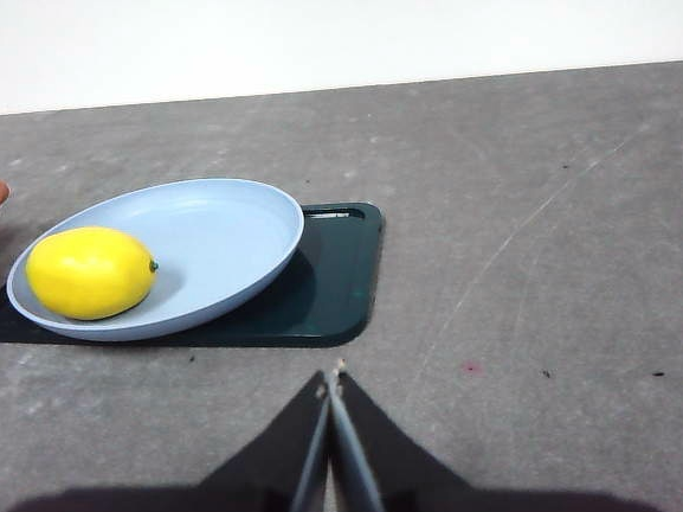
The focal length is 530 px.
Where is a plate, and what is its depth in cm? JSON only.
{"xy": [221, 236], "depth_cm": 40.8}
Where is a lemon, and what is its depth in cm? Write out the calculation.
Pixel: (92, 272)
Edges: (84, 228), (99, 318)
Size in the image = √((99 − 84)² + (318 − 228)²) = 91 px
Actual size ≈ 5.5 cm
Distance = focal length × actual size ÷ size in the image = 530 × 5.5 ÷ 91 = 32.0 cm
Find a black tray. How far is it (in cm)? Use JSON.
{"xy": [316, 304], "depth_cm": 33.7}
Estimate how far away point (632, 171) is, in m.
0.439
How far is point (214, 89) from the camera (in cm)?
75.8
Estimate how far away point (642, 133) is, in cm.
49.6
